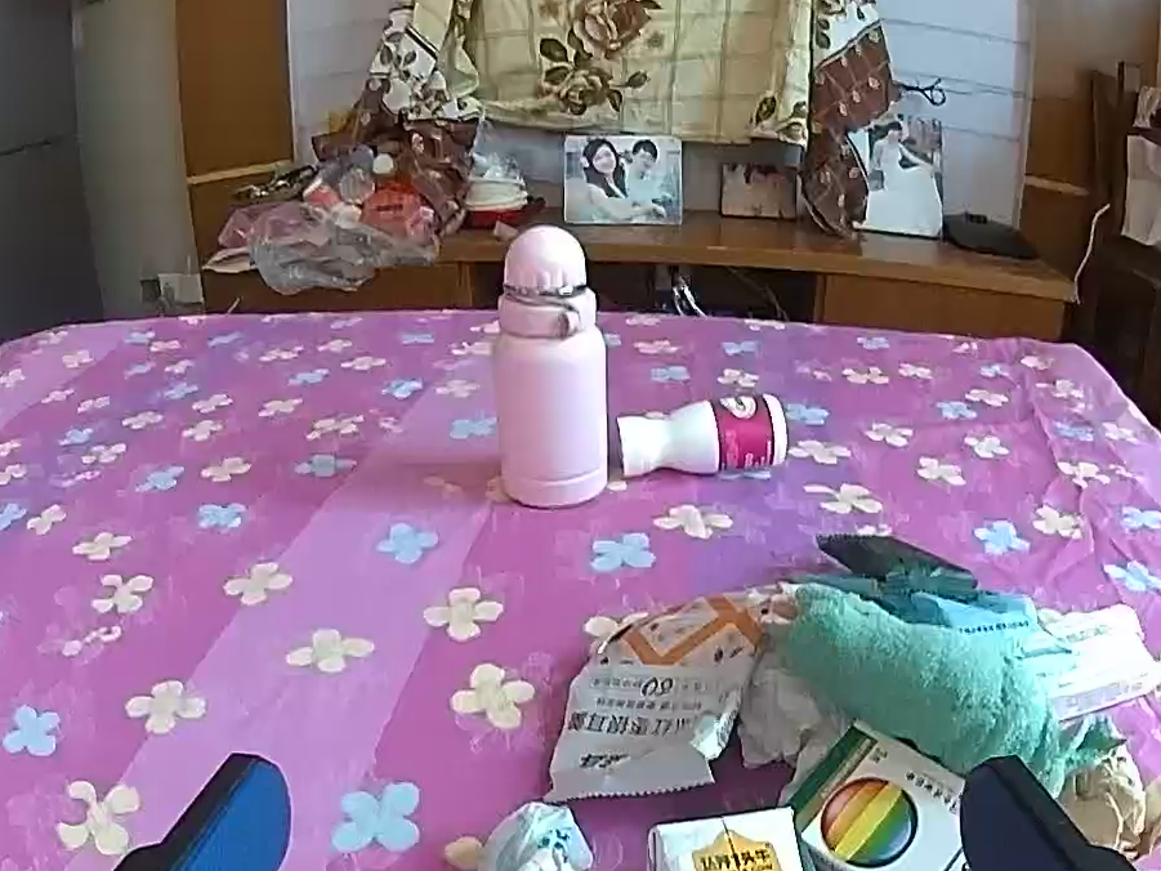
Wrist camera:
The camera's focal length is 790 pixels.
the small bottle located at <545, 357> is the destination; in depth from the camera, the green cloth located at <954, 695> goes farther
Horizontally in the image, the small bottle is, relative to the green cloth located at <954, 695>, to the left.
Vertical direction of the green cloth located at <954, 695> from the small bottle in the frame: down
